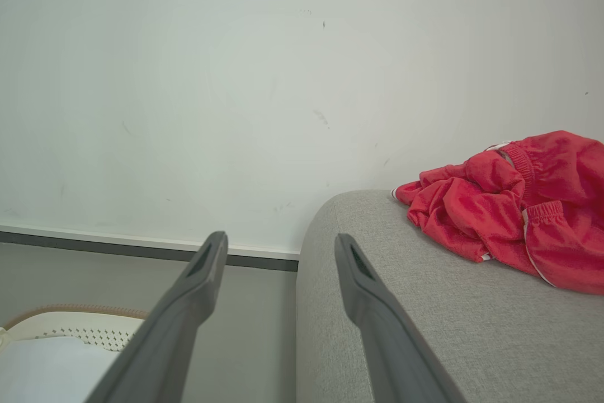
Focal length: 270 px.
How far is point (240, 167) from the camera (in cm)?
63.8
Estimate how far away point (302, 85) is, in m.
0.542
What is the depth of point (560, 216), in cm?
26.0
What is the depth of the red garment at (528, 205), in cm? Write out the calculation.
Physical size ≈ 15.1 cm
Edge pixels: (510, 265), (550, 133)
Size in pixels = sqrt((550 - 510)^2 + (265 - 133)^2) = 138 px
Distance from the camera = focal length * physical size / size in pixels = 270 * 15.1 / 138 = 29.5 cm
